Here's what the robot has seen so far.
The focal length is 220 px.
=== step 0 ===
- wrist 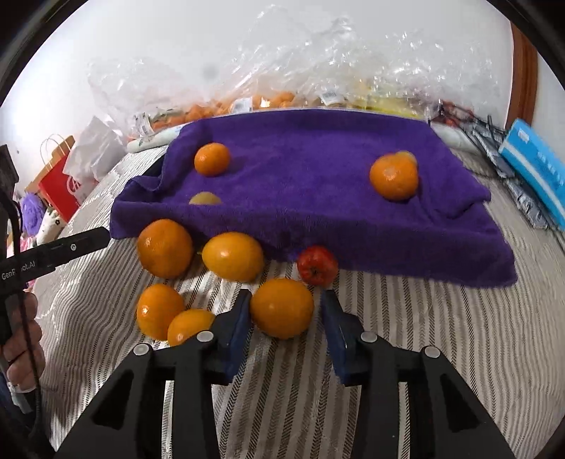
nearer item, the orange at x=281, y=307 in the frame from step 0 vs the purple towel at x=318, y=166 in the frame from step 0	the orange
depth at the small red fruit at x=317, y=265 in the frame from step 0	0.12 meters
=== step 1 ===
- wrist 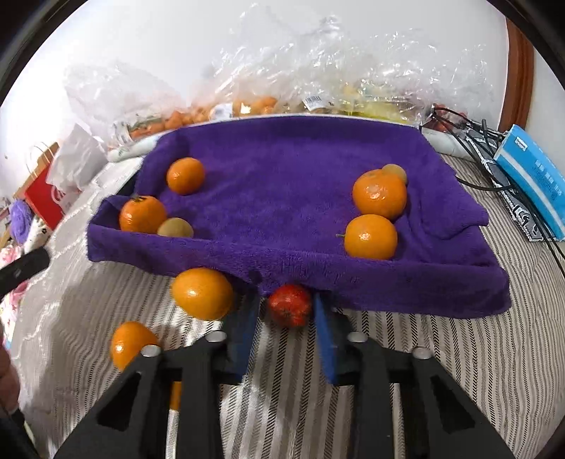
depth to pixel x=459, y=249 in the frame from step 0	0.10 meters
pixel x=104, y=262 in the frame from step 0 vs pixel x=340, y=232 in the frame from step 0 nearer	pixel x=340, y=232 in the frame from step 0
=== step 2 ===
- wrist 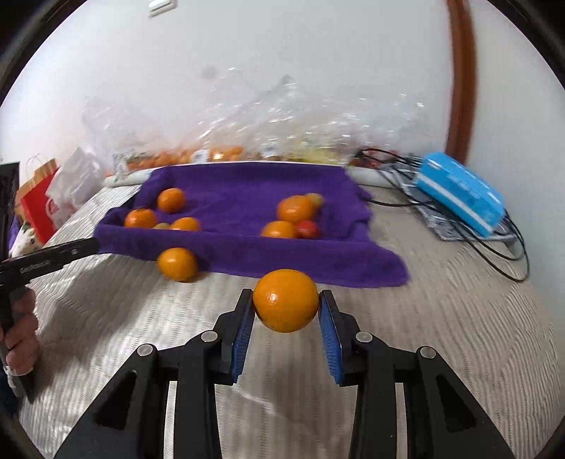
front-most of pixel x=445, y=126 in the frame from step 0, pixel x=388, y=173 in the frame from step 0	pixel x=388, y=173 in the frame from step 0
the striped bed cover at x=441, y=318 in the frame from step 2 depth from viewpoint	0.15 meters
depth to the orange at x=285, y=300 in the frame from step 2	0.10 meters
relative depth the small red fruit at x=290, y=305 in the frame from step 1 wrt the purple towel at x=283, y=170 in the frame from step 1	-0.11 meters
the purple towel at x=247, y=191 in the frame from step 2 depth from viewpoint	0.34 meters
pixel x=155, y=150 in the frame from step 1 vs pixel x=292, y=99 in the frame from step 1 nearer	pixel x=155, y=150 in the frame from step 1
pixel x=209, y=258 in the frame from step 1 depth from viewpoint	0.12 meters
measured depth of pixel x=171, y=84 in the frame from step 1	0.33 meters
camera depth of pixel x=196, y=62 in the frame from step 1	0.31 meters
